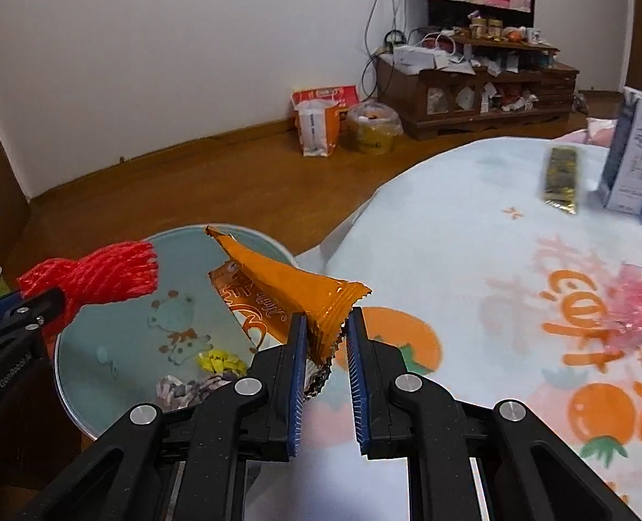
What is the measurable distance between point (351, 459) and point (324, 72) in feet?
6.599

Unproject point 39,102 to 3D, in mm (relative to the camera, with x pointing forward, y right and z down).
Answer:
(1321, -1648, -875)

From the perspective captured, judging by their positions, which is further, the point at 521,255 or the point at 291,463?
the point at 521,255

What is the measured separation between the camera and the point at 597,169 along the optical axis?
296 millimetres

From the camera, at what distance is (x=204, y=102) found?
1710mm

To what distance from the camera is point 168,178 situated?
1.683 metres

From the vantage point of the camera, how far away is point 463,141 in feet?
5.510

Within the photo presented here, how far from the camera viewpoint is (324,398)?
17.1cm

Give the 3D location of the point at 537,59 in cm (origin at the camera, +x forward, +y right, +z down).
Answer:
(163.5, 144.5, -129.5)

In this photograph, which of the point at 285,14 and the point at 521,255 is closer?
the point at 521,255

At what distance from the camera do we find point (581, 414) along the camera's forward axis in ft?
0.467

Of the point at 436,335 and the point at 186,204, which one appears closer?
the point at 436,335

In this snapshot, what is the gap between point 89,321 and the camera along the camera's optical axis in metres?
0.266

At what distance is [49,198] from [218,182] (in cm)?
128.3

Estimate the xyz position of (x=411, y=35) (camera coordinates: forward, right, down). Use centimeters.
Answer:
(171.5, 55.9, -136.7)

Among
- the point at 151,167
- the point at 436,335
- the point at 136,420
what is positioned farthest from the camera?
the point at 151,167

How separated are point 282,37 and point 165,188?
1.033m

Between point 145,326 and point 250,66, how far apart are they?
174.4 centimetres

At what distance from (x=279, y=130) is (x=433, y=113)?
896mm

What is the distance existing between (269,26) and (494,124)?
1.431m

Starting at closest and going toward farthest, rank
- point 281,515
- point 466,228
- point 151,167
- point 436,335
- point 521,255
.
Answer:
point 281,515 → point 436,335 → point 521,255 → point 466,228 → point 151,167

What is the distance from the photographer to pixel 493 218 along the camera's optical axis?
27.0 cm

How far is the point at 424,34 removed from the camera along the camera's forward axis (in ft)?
5.354
